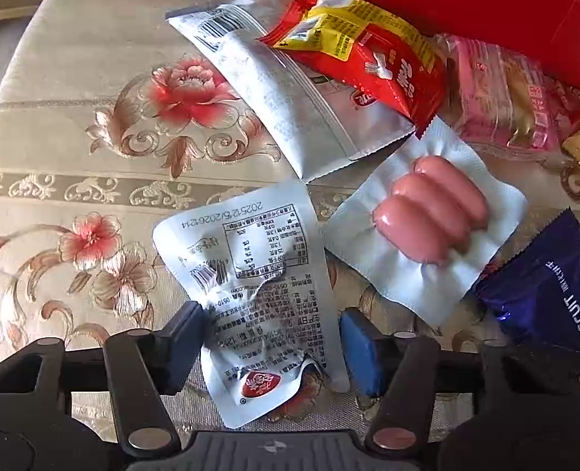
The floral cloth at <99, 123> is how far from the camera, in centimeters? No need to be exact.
Around 20 cm.
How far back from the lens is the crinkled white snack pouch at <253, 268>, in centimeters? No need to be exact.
Roughly 15 cm from the viewpoint.
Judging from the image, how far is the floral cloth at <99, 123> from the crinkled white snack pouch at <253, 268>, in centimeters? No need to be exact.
Somewhere around 12 cm.
